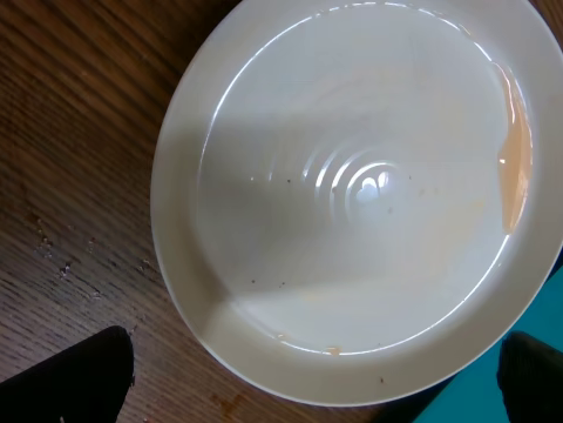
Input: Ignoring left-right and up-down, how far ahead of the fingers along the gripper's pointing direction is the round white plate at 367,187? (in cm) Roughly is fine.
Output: 9 cm
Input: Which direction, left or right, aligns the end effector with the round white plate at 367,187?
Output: right
